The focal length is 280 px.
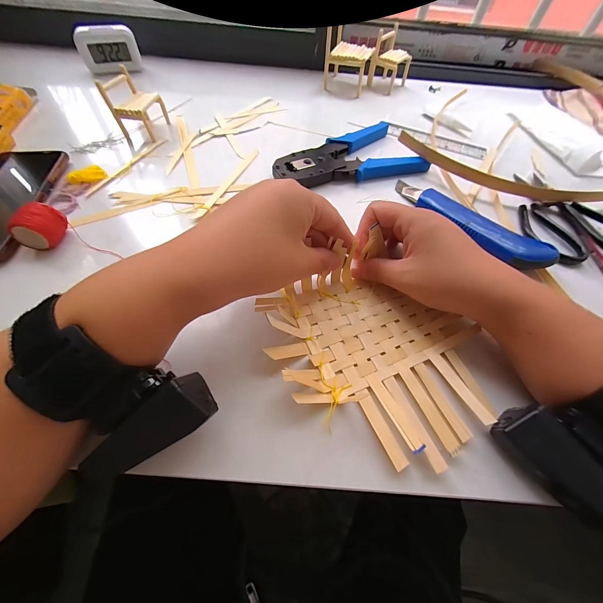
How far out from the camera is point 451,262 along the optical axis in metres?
0.203

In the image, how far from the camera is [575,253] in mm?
289

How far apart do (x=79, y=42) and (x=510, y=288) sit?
0.651 m

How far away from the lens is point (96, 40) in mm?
427

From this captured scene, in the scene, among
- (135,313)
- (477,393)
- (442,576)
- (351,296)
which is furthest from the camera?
(442,576)

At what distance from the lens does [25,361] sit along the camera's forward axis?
12.6 cm

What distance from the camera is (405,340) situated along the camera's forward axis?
0.230m

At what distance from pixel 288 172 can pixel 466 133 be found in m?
0.287

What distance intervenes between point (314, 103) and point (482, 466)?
512 millimetres

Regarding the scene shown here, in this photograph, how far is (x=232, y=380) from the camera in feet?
0.697

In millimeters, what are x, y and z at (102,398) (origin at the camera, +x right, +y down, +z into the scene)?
(-101, 49, 142)

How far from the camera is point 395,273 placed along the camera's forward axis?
0.226 metres

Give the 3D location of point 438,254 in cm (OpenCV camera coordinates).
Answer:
(10.1, -3.5, 20.6)

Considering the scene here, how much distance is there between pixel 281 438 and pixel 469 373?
15.2cm

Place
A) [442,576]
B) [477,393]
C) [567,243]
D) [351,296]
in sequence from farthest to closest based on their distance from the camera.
[442,576] > [567,243] > [351,296] > [477,393]

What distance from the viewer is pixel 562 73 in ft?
1.618

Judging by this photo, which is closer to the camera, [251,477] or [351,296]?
[251,477]

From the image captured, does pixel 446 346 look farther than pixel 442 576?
No

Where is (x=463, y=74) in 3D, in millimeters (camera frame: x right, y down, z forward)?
(322, -450, 554)

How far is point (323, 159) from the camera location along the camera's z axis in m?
0.336

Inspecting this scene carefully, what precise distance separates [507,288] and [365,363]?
0.109m

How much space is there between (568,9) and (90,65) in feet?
2.677
